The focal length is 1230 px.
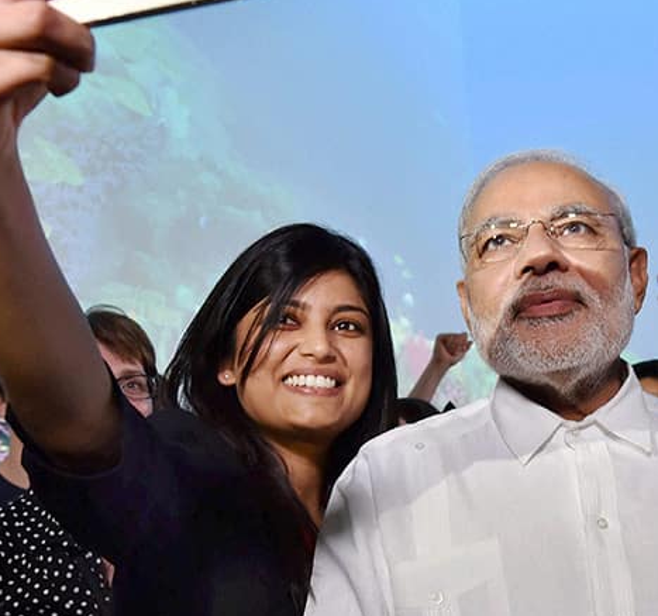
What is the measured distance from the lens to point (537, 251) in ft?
4.96

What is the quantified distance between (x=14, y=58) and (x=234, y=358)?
95 centimetres

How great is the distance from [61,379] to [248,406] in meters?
0.73

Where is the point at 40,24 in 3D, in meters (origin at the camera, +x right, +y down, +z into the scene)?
(-0.18, -0.17, 0.76)

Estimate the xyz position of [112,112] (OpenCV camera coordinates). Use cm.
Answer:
(-74, -67, 426)

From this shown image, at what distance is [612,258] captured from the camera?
1558mm

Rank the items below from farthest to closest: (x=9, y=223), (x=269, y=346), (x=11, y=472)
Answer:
(x=11, y=472) → (x=269, y=346) → (x=9, y=223)

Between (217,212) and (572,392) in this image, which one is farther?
(217,212)

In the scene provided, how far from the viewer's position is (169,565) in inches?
47.9

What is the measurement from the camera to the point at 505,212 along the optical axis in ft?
5.15

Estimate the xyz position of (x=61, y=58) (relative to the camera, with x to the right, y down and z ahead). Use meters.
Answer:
(-0.17, -0.16, 0.79)

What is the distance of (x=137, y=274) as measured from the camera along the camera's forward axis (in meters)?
4.24

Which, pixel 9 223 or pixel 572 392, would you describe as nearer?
pixel 9 223

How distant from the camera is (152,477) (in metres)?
1.11

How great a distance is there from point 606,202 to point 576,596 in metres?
0.53

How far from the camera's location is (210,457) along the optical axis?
139 cm

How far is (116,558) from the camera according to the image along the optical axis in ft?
3.79

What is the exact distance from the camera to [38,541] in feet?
5.71

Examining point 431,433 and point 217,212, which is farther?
point 217,212

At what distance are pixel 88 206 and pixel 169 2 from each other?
3.33 metres

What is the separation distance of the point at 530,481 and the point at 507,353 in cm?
17

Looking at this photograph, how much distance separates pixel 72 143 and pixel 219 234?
32.1 inches

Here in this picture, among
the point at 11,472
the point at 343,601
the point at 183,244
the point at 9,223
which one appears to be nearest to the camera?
the point at 9,223
